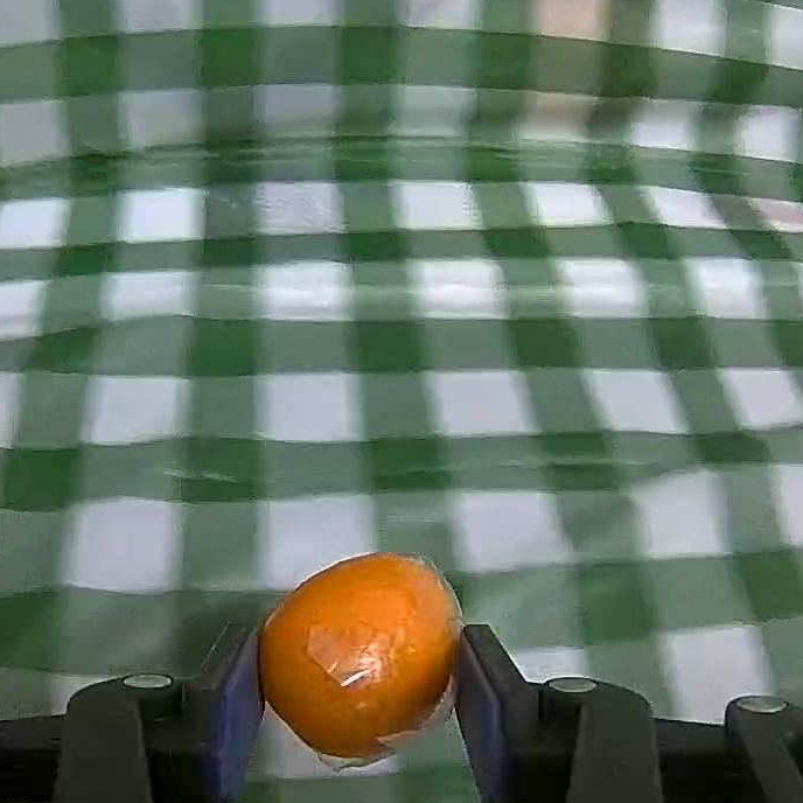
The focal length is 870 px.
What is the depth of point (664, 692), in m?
0.240
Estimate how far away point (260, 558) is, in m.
0.256
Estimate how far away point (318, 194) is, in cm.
37.3
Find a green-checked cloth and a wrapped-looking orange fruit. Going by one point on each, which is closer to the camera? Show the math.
Green-checked cloth: at (695, 153), depth ≈ 40.1 cm
Wrapped-looking orange fruit: at (358, 648), depth ≈ 13.4 cm
Comparison: 13.4 < 40.1
Answer: wrapped-looking orange fruit
